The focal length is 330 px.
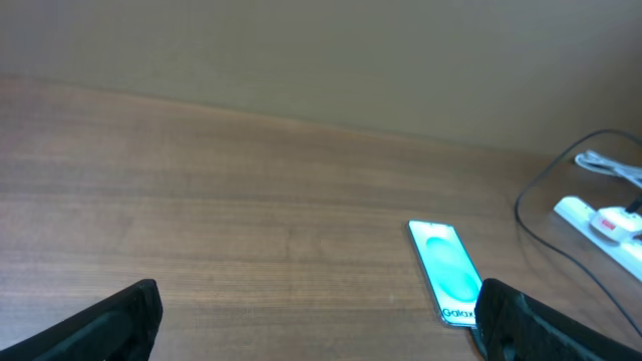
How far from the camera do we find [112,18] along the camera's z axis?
476 mm

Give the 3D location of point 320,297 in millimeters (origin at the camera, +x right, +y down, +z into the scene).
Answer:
(-1, 113, 318)

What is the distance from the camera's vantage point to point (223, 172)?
0.43 metres

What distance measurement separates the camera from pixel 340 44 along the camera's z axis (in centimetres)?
54.8

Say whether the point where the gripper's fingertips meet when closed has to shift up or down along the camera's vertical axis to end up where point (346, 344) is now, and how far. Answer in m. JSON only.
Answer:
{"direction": "down", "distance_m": 0.110}

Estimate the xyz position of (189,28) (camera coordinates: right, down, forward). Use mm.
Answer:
(-204, -237, 499)

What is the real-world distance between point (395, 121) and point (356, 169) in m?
0.20

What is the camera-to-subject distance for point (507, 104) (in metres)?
0.67

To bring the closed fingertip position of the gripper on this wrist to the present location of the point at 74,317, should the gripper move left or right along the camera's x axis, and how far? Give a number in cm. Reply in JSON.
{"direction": "left", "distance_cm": 5.1}

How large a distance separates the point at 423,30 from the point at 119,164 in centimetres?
51.0

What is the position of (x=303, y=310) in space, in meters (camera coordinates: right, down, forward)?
(-0.017, 0.120, 0.303)

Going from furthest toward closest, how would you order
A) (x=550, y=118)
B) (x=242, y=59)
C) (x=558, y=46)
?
(x=550, y=118) > (x=558, y=46) > (x=242, y=59)

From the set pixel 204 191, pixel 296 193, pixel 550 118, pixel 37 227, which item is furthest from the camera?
pixel 550 118

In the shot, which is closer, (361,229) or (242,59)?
(361,229)

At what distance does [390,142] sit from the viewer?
2.057ft

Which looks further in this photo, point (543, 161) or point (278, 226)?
point (543, 161)

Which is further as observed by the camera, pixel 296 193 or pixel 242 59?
pixel 242 59

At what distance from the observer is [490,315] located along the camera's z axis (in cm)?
8.9

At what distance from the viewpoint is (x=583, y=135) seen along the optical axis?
759 mm

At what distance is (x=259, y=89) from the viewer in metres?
0.58

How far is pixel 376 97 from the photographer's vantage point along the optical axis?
620 mm

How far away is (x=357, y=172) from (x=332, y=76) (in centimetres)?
19.0

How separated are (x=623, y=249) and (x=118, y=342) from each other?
0.65 meters

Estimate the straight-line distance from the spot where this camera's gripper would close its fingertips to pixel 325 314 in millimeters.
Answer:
228

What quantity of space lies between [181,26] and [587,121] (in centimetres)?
86.3

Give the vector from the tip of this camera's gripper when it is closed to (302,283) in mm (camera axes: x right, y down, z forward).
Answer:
(-18, 68, 231)

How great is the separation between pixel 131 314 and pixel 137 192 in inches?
13.22
